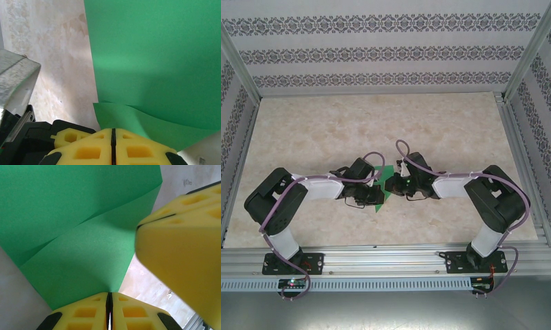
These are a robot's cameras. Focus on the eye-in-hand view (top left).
how far is the paper @ (156, 49) in front of gripper along the direction its pointing
[centimeters]

~2cm

how much to move the arm left or right and up or down so it lines up with the paper @ (156, 49)
[centimeters]

right: 3cm; up: 5cm

